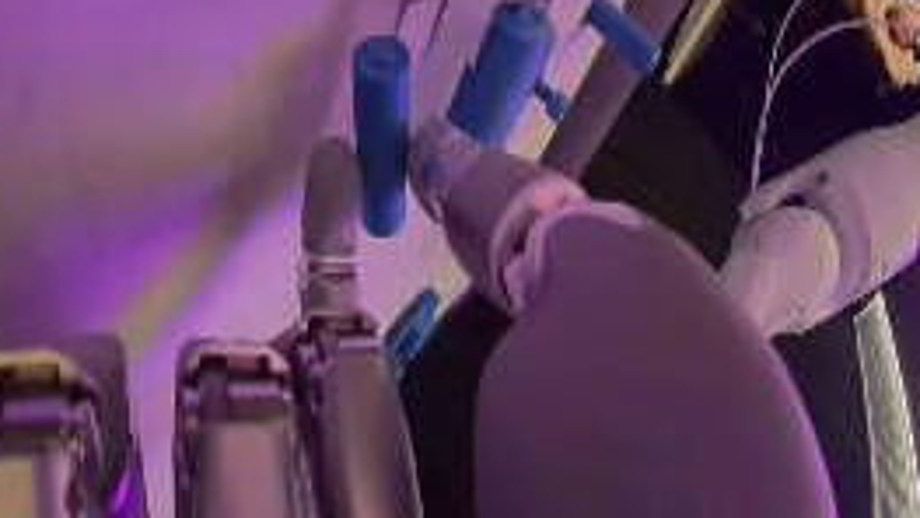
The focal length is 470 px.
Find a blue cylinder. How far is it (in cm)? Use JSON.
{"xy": [512, 50], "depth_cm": 13.5}
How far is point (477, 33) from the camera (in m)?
0.135
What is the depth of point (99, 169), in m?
0.082
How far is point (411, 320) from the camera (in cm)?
34.4
